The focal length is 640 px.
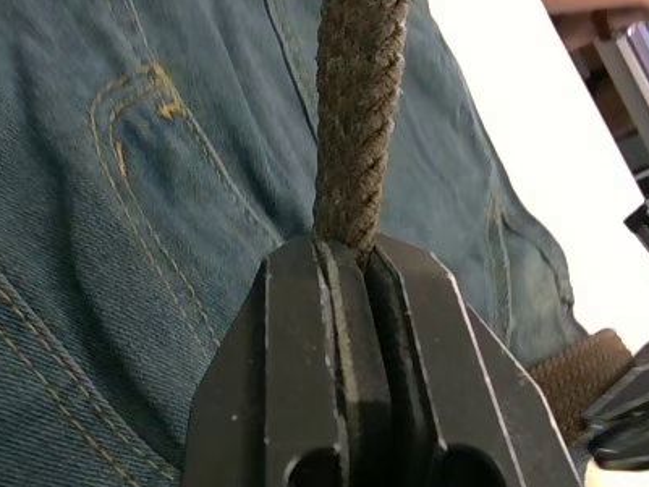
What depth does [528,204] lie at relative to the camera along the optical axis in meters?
0.399

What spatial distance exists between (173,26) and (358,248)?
0.156 metres

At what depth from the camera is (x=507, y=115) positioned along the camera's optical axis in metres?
0.436

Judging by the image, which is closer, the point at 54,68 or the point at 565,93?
the point at 54,68

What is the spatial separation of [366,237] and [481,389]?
2.9 centimetres

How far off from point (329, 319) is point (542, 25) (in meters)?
0.598

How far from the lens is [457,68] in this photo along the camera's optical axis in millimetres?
373

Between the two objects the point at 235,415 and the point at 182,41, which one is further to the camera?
the point at 182,41

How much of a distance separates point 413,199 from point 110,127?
148 millimetres

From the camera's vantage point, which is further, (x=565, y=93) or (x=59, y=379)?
(x=565, y=93)

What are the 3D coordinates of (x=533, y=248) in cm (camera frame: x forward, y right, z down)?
(34.5, 11.1, 0.3)

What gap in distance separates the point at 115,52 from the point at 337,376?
0.156 meters

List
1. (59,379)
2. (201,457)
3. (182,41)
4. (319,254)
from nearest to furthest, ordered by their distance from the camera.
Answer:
(201,457) < (319,254) < (59,379) < (182,41)

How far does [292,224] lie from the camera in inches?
8.36

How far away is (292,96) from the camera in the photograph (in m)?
0.249

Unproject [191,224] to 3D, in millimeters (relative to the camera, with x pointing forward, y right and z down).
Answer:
(182, -38, -6)

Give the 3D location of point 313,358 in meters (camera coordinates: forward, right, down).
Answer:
(0.063, -0.001, 0.011)

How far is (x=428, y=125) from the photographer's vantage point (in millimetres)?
326

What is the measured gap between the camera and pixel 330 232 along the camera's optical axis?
0.089 m

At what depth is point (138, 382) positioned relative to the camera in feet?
0.503

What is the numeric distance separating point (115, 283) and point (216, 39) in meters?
0.107

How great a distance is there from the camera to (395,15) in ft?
0.264

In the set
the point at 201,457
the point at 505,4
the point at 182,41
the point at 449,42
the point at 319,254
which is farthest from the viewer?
the point at 505,4
